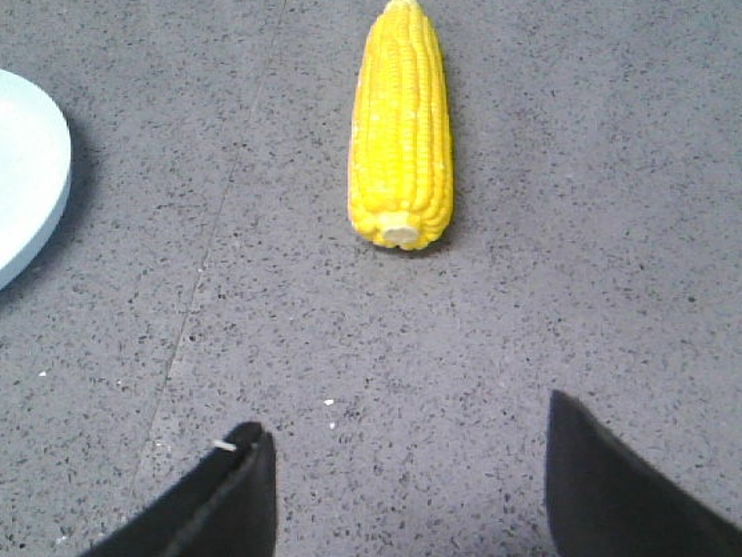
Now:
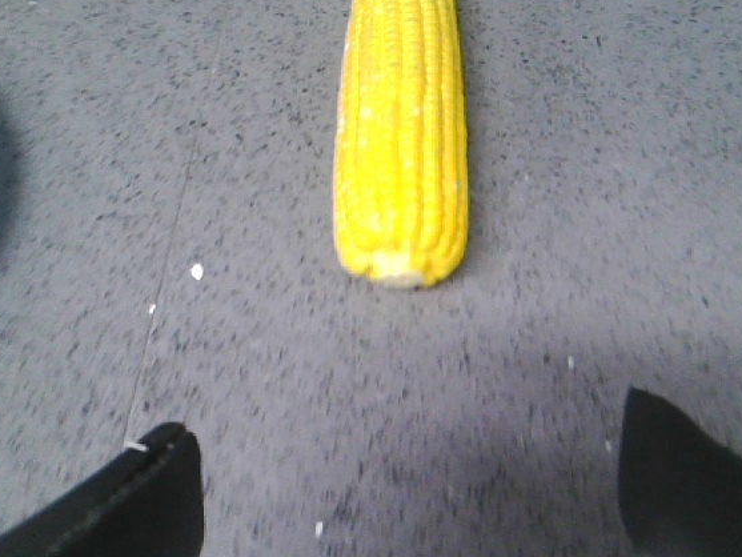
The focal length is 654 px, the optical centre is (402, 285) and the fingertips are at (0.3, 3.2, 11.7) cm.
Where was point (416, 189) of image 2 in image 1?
[412, 165]
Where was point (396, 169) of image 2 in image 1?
[397, 151]
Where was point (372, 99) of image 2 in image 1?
[379, 109]
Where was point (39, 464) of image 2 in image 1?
[101, 378]
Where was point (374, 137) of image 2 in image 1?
[381, 132]
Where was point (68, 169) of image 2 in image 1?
[135, 174]
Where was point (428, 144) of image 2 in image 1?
[422, 137]
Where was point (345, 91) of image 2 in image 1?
[357, 109]
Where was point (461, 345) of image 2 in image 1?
[448, 296]
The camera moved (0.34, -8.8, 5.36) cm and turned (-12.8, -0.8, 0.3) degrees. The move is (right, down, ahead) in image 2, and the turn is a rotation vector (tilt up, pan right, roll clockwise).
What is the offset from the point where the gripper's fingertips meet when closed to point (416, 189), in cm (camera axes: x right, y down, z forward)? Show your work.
Same point in image 1: (412, 165)
Lens distortion: small
With the camera's turn undone = (412, 165) rotated by (12.8, 0.8, -0.3) degrees = (421, 5)
Disparity in y = 5 - 189 = -184 px
Pixels from centre = 5 - 285 = -280 px
Depth = (focal length × move down - pixels from centre × move ahead) / disparity = (654 × (-8.8) - (-280) × 5.36) / (-184) = (-5755.2 - (-1500.8)) / (-184) = -4254.4 / (-184) = 23.1 cm
Right of the camera = (x - centre x) × depth / focal length = (416 - 402) × 23.1 / 654 = 0.5 cm
Down from the camera = (y - centre y) × depth / focal length = (189 - 285) × 23.1 / 654 = -3.4 cm
From the fingertips = (right, down, depth) - fingertips = (0.5, -3.4, 23.1) - (0.3, 3.2, 11.7) = (0.2, -6.6, 11.4) cm
Between the fingers? no
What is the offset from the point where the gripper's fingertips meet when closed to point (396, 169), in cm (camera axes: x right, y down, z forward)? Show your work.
Same point in image 1: (397, 151)
Lens distortion: small
With the camera's turn undone = (397, 151) rotated by (12.8, 0.8, -0.3) degrees = (405, -11)
Disparity in y = -11 - 169 = -180 px
Pixels from centre = -11 - 285 = -296 px
Depth = (focal length × move down - pixels from centre × move ahead) / disparity = (654 × (-8.8) - (-296) × 5.36) / (-180) = (-5755.2 - (-1586.56)) / (-180) = -4168.64 / (-180) = 23.2 cm
Right of the camera = (x - centre x) × depth / focal length = (396 - 402) × 23.2 / 654 = -0.2 cm
Down from the camera = (y - centre y) × depth / focal length = (169 - 285) × 23.2 / 654 = -4.1 cm
From the fingertips = (right, down, depth) - fingertips = (-0.2, -4.1, 23.2) - (0.3, 3.2, 11.7) = (-0.5, -7.3, 11.5) cm
Between the fingers? no
